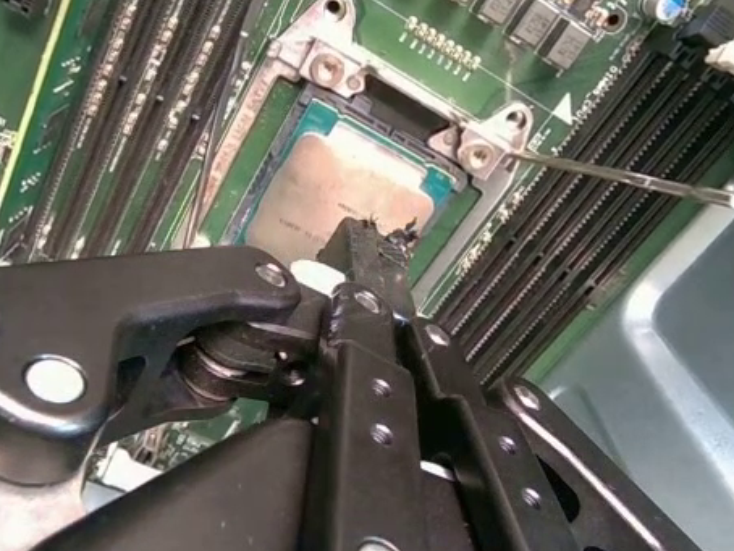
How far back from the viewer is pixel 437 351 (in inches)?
4.87

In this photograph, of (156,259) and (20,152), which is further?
(20,152)

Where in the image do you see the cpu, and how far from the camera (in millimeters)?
[335, 188], 174 millimeters

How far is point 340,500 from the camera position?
66mm

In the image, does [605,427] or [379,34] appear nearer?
[379,34]

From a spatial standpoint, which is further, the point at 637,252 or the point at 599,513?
the point at 637,252

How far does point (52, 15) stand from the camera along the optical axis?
15.6cm

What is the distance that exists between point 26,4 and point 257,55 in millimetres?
56

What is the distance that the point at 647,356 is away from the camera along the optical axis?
0.619 feet

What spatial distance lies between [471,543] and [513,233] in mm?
124

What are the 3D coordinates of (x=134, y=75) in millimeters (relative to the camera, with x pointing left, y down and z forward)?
(60, -52, 161)

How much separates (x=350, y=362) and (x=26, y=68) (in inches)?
5.07

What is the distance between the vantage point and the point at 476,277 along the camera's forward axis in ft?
0.649

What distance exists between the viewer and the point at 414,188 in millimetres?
176

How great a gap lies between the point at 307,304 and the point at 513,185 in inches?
3.49

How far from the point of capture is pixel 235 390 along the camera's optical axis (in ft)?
0.350

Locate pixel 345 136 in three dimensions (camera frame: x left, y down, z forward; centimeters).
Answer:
(0.6, -3.6, 16.9)

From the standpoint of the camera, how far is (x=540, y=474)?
0.302 ft
